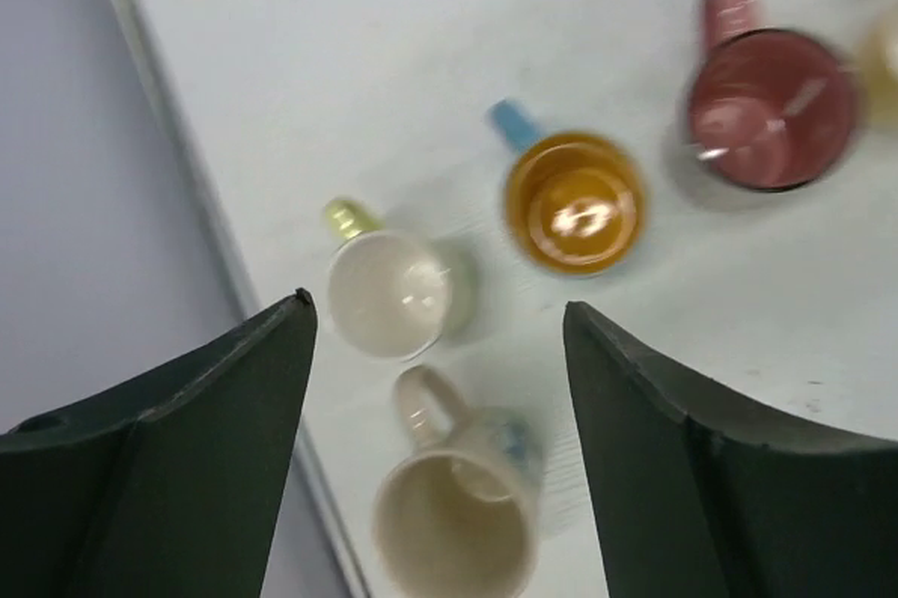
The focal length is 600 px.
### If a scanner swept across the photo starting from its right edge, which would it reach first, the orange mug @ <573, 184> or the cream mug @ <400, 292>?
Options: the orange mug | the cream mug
the orange mug

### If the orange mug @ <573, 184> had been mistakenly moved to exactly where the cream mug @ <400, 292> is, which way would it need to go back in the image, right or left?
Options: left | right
right

